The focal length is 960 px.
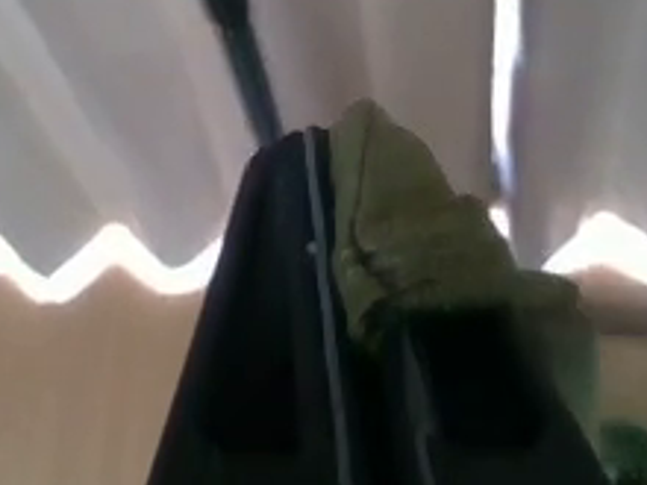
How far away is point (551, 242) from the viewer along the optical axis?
1133 millimetres

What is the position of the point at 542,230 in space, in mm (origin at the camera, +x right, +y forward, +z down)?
(248, 1112, -15)

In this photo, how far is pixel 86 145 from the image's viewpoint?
0.97 m

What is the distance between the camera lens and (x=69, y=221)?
1.14 meters

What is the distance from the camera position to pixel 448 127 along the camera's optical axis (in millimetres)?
933

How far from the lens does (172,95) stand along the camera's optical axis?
93.2 cm

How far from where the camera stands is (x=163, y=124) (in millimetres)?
961

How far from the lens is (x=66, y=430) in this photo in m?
1.22

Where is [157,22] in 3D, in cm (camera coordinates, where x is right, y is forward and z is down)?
(-14.8, 82.5, -19.5)

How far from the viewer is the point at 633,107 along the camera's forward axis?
0.88 meters

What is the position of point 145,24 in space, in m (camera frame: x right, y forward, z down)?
(-0.158, 0.823, -0.192)

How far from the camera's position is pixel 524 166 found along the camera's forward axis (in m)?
0.98
